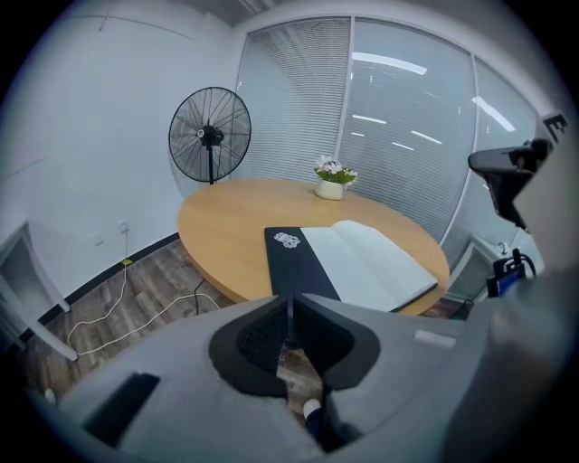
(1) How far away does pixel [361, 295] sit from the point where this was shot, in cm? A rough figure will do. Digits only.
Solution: 15
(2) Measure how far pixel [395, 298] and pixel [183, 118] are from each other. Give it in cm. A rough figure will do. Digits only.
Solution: 141
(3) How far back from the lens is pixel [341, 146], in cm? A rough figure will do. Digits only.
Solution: 91
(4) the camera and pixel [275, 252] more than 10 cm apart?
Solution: yes
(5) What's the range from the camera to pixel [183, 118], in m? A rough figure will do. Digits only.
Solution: 0.69
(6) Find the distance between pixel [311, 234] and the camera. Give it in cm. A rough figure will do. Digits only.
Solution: 26
